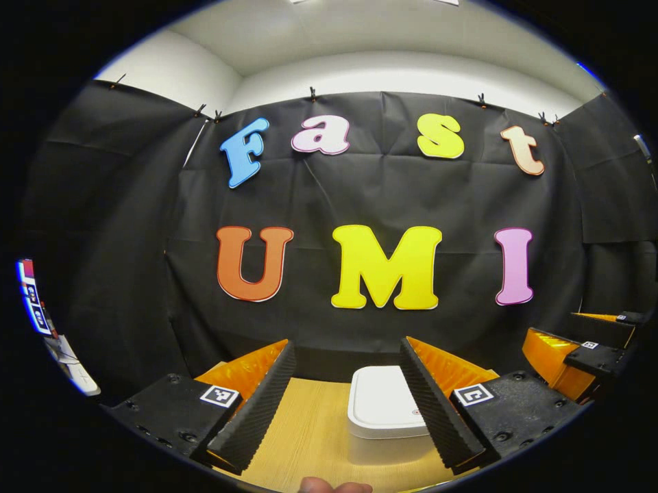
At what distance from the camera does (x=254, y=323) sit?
0.651 meters

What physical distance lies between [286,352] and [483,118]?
110.3cm

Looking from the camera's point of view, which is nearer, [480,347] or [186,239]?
[480,347]

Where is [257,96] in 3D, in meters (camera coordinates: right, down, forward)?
(-0.398, -0.880, 0.839)

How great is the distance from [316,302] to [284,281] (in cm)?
12.6

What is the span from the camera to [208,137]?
2.592ft

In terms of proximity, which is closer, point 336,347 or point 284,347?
point 284,347

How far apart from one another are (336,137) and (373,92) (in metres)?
0.351

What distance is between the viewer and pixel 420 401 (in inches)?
3.03

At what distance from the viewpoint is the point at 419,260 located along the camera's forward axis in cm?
61.7

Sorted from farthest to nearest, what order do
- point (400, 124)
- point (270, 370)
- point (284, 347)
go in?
point (400, 124)
point (284, 347)
point (270, 370)

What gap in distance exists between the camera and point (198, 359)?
66.1 centimetres

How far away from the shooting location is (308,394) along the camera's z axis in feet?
1.719

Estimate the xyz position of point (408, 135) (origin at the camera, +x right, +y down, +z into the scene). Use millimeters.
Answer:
(277, -460, 662)

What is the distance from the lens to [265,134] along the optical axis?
751 mm

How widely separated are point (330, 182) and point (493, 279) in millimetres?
644

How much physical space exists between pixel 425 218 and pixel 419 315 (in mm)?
346

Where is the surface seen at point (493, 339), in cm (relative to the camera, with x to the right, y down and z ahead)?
(54.5, 35.9, 51.6)

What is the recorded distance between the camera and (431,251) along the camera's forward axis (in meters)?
0.614

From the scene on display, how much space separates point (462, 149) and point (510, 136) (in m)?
0.289

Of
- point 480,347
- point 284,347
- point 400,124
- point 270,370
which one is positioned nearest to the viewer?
point 270,370

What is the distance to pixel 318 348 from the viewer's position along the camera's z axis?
618 millimetres

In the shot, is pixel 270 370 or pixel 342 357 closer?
pixel 270 370
